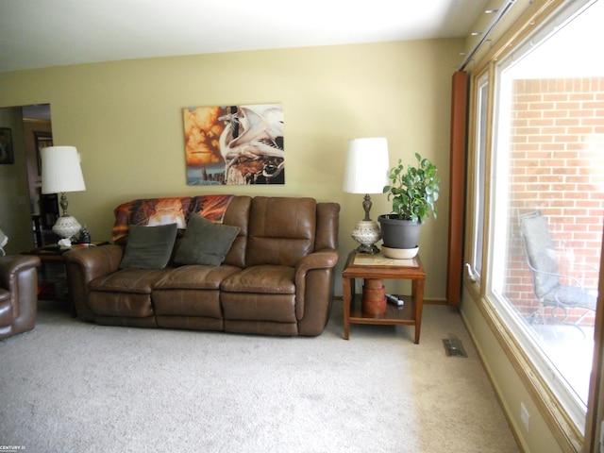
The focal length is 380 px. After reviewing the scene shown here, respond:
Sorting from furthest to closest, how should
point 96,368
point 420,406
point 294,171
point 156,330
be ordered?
point 294,171 → point 156,330 → point 96,368 → point 420,406

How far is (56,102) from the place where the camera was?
4109mm

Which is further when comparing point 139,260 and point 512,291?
point 139,260

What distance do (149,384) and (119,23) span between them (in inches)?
104

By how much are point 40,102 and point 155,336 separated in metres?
3.01

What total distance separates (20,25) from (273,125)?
82.2 inches

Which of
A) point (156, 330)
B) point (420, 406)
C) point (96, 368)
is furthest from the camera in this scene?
point (156, 330)

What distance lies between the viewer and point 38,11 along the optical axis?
8.86ft

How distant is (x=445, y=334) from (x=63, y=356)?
2.74 metres

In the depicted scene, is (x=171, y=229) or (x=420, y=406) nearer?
(x=420, y=406)

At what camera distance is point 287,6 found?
2.64 m

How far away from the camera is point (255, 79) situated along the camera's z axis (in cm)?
365

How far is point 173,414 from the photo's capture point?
199 centimetres

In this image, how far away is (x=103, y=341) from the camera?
2889 millimetres

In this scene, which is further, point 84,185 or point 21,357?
point 84,185

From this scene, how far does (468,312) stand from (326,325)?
1119 millimetres

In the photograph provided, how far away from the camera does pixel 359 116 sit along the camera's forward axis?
3.52 m

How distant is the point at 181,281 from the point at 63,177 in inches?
67.6

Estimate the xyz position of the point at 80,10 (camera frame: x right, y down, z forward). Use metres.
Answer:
(-1.56, -1.52, 2.71)

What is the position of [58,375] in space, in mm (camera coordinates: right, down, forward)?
(-1528, 931, 2406)

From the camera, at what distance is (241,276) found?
9.52ft

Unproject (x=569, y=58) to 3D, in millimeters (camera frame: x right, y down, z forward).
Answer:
(1169, -732, 1679)

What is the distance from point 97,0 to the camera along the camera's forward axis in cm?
256
